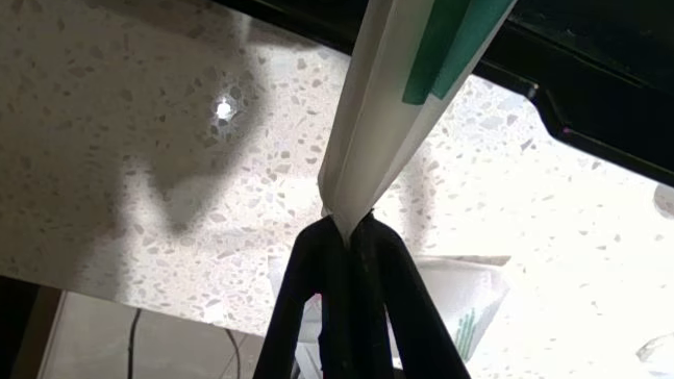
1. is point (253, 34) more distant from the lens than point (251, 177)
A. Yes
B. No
B. No
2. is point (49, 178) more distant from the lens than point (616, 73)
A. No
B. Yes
B. Yes
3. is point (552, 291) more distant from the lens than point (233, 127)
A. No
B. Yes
B. Yes
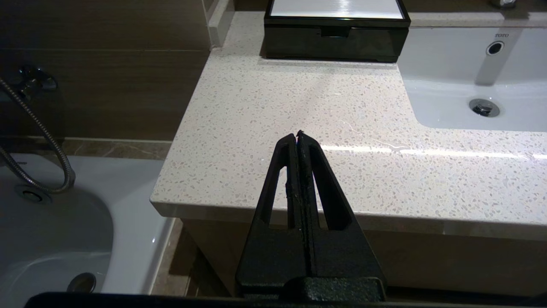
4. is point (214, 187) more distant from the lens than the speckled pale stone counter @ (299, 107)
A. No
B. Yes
A. No
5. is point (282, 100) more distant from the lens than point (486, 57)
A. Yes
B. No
B. No
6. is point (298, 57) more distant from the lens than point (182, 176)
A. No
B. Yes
B. Yes
